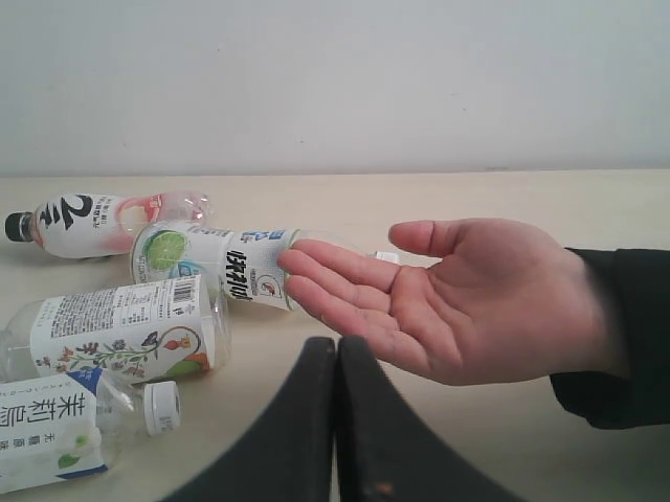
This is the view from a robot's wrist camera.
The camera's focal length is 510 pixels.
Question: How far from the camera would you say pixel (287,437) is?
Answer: Maybe 3.0 inches.

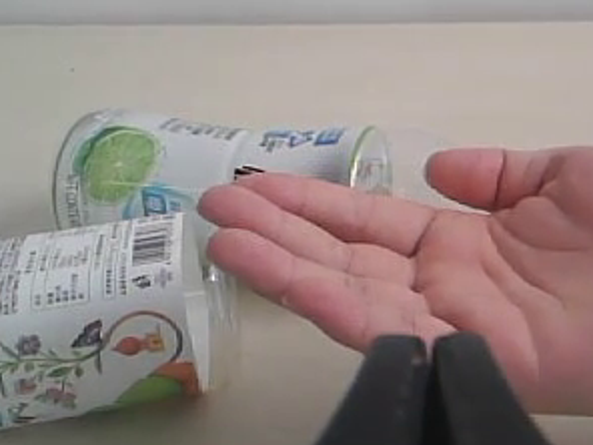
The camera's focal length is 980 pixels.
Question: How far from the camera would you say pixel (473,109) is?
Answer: Maybe 22.4 inches.

